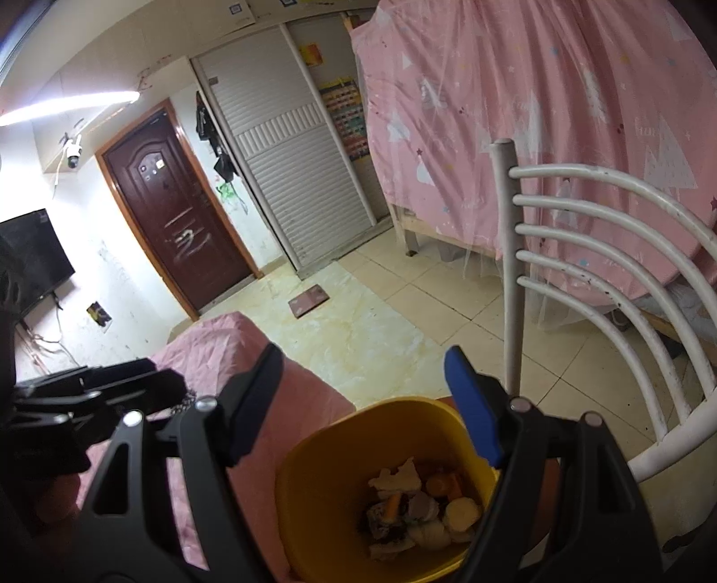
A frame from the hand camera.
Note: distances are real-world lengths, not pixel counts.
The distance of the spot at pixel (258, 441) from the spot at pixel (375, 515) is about 23 centimeters.
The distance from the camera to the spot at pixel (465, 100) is 88 centimeters.
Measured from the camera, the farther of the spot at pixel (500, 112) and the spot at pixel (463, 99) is the spot at pixel (463, 99).
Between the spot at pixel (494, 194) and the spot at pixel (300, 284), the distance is 161 centimeters.
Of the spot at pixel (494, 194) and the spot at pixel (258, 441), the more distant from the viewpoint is the spot at pixel (494, 194).
